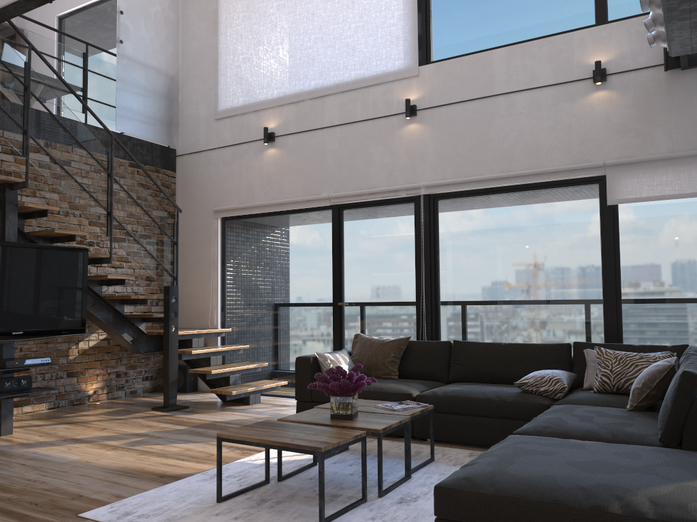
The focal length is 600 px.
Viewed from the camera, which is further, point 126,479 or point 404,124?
point 404,124

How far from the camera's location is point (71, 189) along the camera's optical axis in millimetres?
5143

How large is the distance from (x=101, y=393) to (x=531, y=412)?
458 cm

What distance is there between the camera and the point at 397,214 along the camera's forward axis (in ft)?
19.7

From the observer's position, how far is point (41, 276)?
193 inches

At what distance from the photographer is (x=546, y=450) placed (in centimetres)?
254

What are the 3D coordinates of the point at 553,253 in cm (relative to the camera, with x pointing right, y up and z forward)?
(177, 15, 521)

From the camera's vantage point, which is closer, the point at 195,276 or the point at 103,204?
the point at 103,204

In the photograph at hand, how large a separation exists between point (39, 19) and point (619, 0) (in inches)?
322

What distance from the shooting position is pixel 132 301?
6014 millimetres

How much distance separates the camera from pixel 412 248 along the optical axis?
5.89m

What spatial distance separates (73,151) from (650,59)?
15.8ft

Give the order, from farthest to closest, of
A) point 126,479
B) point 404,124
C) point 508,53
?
point 404,124 → point 508,53 → point 126,479

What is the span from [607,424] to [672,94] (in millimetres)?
2976

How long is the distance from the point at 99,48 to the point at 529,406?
5.80m

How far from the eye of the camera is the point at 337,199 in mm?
6241

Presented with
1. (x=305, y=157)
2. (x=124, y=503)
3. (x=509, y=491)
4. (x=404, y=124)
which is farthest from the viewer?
(x=305, y=157)

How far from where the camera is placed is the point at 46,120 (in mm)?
4969

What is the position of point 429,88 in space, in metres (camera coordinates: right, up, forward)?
(0.77, 1.74, 5.78)

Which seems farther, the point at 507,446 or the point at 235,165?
the point at 235,165

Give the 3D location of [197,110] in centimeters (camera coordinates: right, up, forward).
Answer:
(-183, 194, 733)

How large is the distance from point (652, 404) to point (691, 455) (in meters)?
1.07

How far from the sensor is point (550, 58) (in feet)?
17.1
